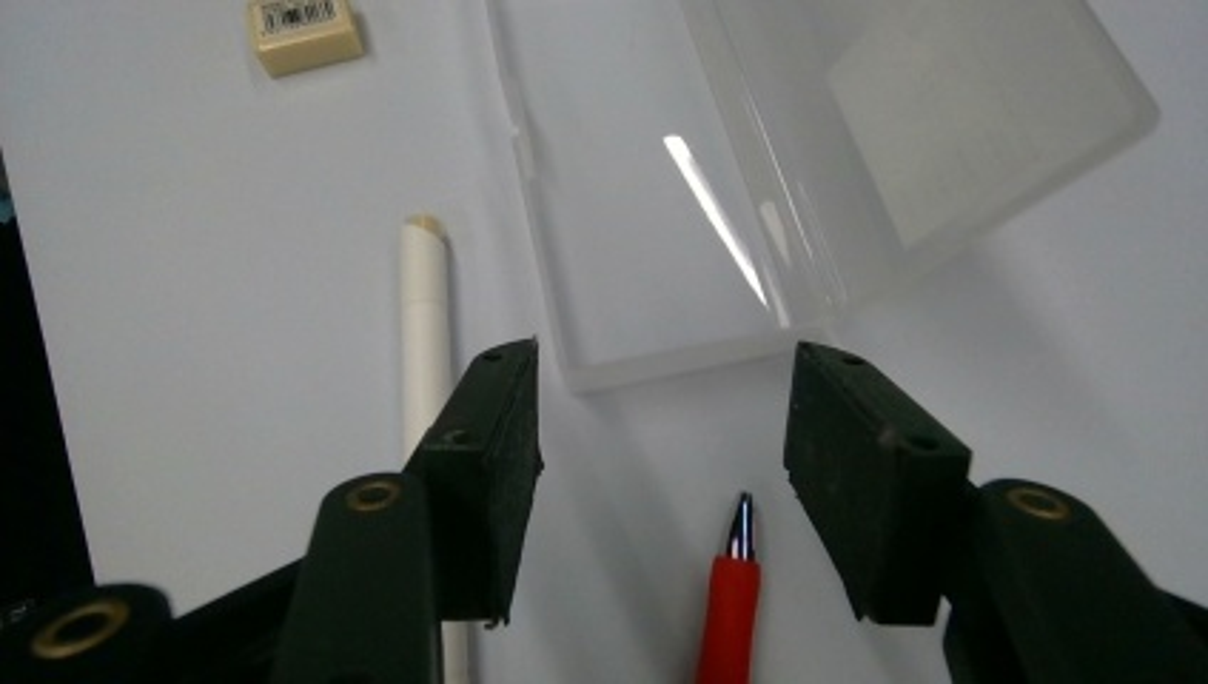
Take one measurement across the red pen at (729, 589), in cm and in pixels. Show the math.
True size ≈ 1.1 cm
Edge pixels: (710, 587), (758, 592)
Apparent size = √((758 − 710)² + (592 − 587)²) = 48 px
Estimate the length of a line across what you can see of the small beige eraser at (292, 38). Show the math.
True size ≈ 3.4 cm
Edge pixels: (252, 38), (363, 38)
Apparent size = 363 − 252 = 111 px
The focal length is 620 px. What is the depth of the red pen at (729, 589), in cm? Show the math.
Depth = focal length × true size / apparent size = 620 × 1.1 / 48 = 14.2 cm
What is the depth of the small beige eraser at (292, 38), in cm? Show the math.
Depth = focal length × true size / apparent size = 620 × 3.4 / 111 = 19.0 cm
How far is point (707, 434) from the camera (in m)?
0.164
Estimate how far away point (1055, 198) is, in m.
0.193
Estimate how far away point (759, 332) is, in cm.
17.5
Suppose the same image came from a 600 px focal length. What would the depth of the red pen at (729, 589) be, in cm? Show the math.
Depth = focal length × true size / apparent size = 600 × 1.1 / 48 = 13.8 cm
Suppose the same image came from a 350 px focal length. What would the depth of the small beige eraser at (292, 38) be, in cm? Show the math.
Depth = focal length × true size / apparent size = 350 × 3.4 / 111 = 10.7 cm
